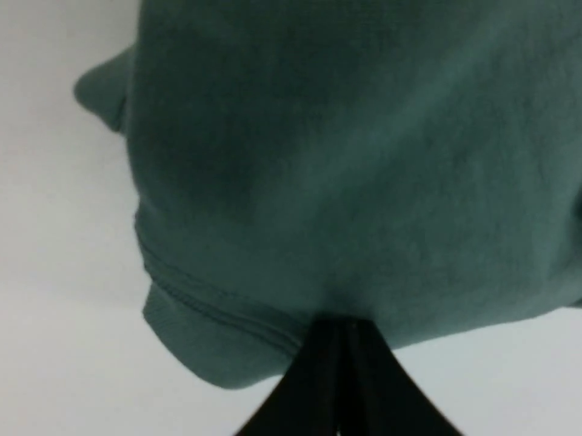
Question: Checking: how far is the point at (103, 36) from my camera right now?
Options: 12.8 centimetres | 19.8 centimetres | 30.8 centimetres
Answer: 12.8 centimetres

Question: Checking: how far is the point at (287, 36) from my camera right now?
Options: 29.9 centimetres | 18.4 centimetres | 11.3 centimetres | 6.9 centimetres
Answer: 11.3 centimetres

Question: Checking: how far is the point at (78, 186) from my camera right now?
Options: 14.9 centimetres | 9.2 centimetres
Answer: 14.9 centimetres

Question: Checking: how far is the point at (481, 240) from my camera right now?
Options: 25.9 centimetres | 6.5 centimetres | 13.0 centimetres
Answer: 13.0 centimetres

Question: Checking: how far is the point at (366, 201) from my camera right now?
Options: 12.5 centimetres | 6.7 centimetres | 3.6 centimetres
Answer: 12.5 centimetres

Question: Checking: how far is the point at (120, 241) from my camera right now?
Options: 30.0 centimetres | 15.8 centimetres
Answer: 15.8 centimetres

